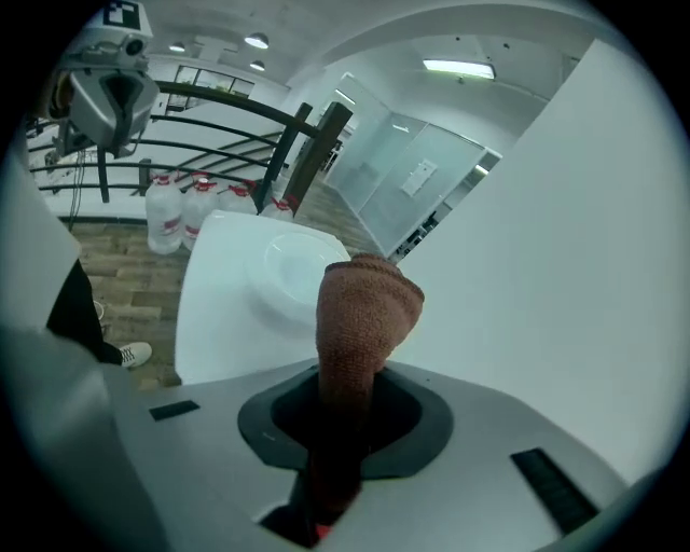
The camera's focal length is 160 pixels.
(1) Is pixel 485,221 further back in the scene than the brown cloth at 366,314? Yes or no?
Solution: Yes
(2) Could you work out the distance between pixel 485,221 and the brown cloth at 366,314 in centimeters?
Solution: 36.7 cm
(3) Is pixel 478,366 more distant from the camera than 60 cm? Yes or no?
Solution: No
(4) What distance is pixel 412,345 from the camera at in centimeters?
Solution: 38.0 cm
